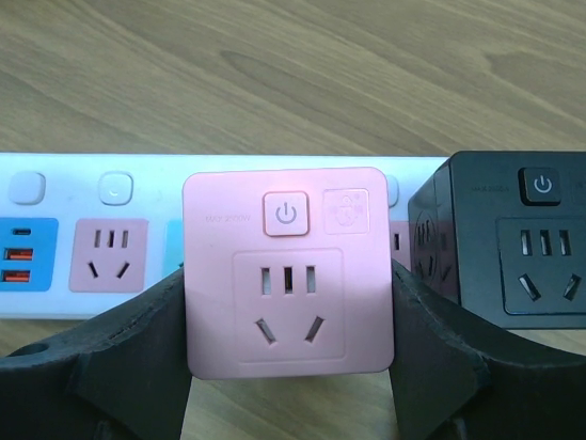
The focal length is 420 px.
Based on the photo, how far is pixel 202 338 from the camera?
116 mm

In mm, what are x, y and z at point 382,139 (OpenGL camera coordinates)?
(50, 45, -234)

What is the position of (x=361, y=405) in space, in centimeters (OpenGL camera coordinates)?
(3.4, -9.1, -20.6)

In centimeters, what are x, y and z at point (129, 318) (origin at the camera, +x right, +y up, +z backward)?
(-3.7, -2.2, -9.7)

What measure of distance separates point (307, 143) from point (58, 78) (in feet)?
0.491

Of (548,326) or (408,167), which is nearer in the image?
(548,326)

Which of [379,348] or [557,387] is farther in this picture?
[379,348]

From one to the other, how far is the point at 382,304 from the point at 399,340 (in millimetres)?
10

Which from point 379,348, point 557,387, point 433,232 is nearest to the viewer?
point 557,387

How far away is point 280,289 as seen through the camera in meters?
0.117

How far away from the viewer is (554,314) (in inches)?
4.96

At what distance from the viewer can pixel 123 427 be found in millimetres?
85

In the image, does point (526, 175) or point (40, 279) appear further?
point (40, 279)

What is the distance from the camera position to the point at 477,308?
0.411 ft

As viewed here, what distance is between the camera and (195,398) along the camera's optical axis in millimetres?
209

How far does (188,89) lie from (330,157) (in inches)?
3.74

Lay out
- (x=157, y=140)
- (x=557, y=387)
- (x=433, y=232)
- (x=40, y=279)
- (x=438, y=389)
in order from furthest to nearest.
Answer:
(x=157, y=140) > (x=40, y=279) > (x=433, y=232) > (x=438, y=389) > (x=557, y=387)

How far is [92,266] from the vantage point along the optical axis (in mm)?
192

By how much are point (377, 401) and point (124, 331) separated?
15.5 cm

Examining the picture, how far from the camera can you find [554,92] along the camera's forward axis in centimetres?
23.8

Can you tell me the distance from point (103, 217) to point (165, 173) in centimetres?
3.4

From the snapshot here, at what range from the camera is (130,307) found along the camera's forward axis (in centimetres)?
10.4

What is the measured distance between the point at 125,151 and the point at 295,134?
0.310 ft
